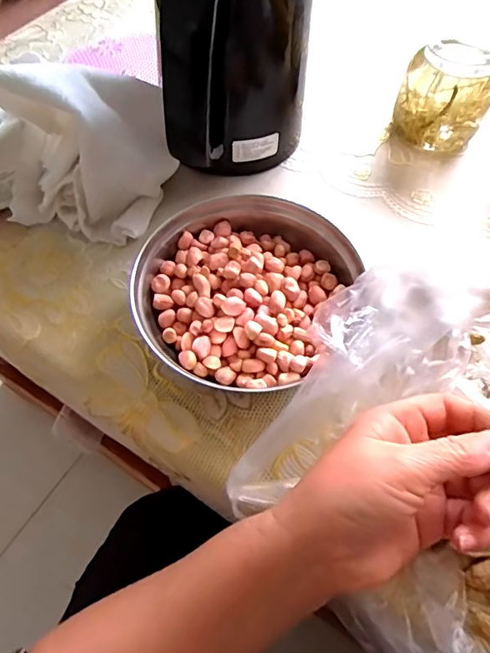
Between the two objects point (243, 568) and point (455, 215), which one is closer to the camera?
point (243, 568)

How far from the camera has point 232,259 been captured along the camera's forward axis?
0.321 metres

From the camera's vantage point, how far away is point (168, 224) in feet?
1.043

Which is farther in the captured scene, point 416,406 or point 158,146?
point 158,146

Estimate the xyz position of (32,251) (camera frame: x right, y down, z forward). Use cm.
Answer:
(-16.2, -5.7, 35.2)

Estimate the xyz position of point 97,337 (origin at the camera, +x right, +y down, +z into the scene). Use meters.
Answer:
(-0.100, 0.007, 0.321)

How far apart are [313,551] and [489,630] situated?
0.317 feet

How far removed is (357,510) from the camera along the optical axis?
0.713ft

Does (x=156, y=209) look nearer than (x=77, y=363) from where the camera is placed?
No

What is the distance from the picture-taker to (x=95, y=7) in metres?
0.537

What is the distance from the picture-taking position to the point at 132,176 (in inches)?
13.41

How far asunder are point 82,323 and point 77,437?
1.166 feet

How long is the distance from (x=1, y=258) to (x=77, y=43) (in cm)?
30.1

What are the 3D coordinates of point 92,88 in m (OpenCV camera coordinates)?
(-0.106, -0.164, 0.313)

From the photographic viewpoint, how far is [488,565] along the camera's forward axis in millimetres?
258

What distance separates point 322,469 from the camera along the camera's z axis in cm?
22.9

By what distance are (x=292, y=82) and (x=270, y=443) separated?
281mm

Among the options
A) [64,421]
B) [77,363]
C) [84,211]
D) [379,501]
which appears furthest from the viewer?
[64,421]

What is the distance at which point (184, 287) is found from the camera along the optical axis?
0.315 metres

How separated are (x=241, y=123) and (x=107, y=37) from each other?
0.857ft

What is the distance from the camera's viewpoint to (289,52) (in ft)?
1.145

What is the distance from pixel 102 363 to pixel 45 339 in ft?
0.153

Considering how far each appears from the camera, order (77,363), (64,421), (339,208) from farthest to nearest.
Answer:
(64,421), (339,208), (77,363)
